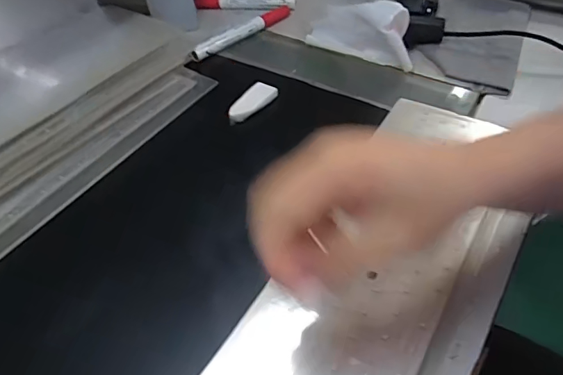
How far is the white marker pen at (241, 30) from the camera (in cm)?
55.9
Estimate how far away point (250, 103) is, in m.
0.462
